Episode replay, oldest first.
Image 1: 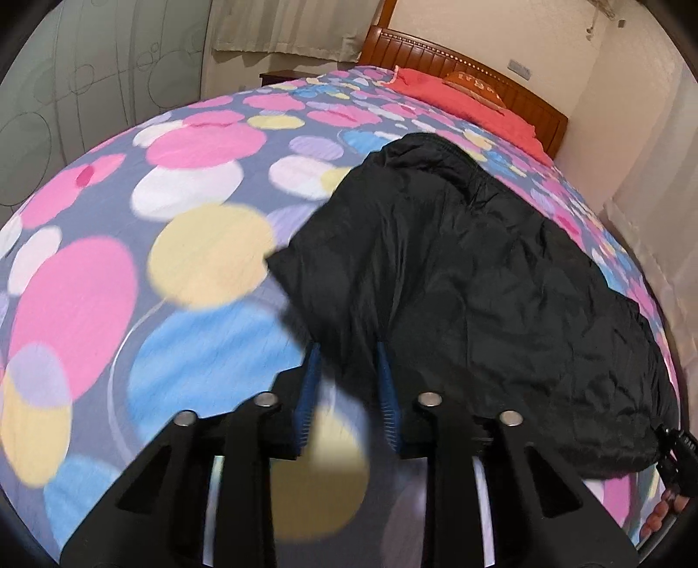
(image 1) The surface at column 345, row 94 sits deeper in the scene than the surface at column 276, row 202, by 18.1 inches.
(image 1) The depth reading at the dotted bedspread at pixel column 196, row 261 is 6.8 inches.
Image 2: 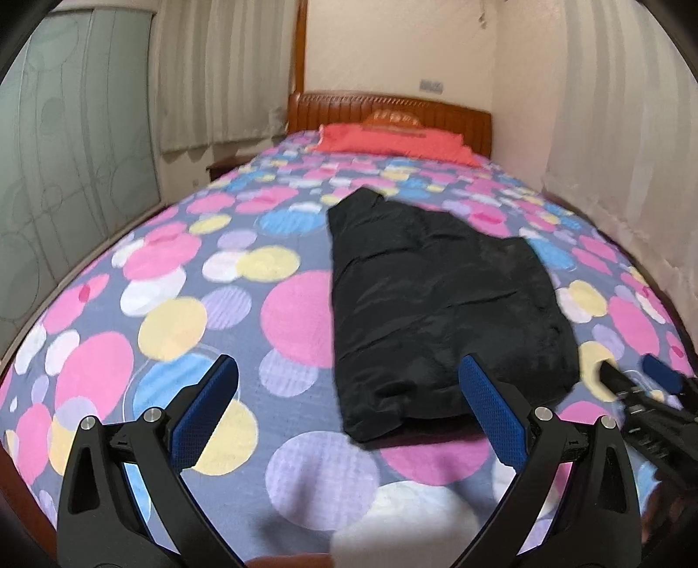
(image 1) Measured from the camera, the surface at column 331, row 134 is 15.5 inches away.
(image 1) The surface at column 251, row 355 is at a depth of 5.7 inches.
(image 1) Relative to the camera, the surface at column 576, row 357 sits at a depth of 6.0 inches.
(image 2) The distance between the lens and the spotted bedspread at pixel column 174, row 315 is 11.8 inches.
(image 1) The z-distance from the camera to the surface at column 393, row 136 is 18.8 inches.
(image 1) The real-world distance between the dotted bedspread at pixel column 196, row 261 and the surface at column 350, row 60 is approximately 71.8 inches.
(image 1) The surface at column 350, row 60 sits 51.2 inches from the camera.
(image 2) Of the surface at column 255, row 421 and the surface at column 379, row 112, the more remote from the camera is the surface at column 379, row 112.
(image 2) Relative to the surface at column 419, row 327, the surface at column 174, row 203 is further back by 74.4 inches.
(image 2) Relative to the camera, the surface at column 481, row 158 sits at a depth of 57.5 inches.
